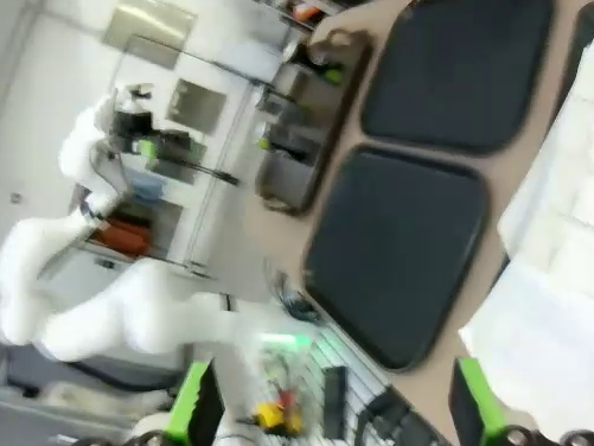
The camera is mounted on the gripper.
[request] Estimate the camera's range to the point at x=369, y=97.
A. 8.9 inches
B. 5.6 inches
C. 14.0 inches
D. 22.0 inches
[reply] D. 22.0 inches
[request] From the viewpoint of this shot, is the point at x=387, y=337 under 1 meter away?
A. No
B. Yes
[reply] B. Yes
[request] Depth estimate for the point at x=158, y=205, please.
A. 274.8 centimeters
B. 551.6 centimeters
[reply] A. 274.8 centimeters
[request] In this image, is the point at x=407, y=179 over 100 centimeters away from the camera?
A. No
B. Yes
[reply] A. No
